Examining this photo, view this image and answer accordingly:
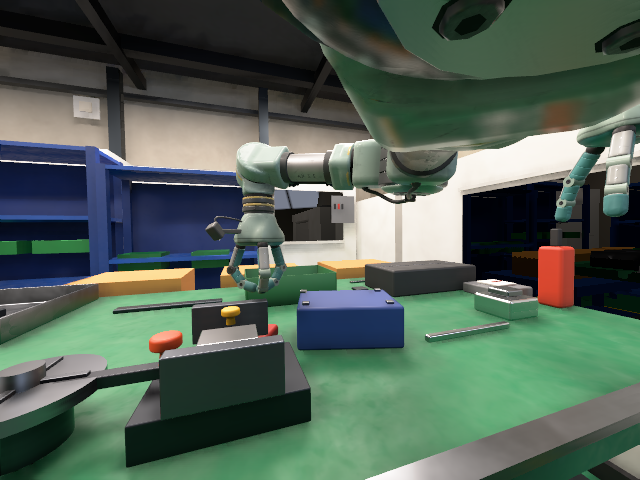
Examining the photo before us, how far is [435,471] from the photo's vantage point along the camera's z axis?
8.39 inches

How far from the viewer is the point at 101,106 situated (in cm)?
373.8

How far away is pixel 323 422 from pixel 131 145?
193.76 inches

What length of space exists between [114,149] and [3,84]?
1651mm

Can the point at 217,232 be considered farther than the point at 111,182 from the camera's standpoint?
No

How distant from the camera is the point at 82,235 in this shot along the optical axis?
89.79 inches

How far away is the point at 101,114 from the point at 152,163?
937 millimetres

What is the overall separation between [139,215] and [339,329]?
2575 mm

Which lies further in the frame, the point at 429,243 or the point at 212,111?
the point at 212,111

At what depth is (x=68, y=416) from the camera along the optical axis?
0.881ft

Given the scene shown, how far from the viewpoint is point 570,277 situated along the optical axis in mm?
683

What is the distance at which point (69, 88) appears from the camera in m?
3.476

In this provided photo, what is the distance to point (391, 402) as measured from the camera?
0.317 meters

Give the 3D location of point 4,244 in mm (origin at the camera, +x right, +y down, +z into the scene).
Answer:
(-2376, 34, 1876)

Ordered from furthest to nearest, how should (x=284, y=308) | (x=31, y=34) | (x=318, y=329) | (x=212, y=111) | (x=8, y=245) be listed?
1. (x=212, y=111)
2. (x=31, y=34)
3. (x=8, y=245)
4. (x=284, y=308)
5. (x=318, y=329)

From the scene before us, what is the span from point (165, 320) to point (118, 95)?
13.969 ft

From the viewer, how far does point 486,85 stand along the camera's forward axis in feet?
0.210

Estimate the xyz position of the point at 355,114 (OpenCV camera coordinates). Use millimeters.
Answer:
(715, -2529, 5020)

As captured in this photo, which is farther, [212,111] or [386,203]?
[212,111]

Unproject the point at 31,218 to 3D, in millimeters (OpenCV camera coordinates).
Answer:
(-2100, -156, 1813)

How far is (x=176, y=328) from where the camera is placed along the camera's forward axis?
57.6 centimetres

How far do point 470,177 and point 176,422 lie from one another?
182.4 centimetres

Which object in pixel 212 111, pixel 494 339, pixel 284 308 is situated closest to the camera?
pixel 494 339
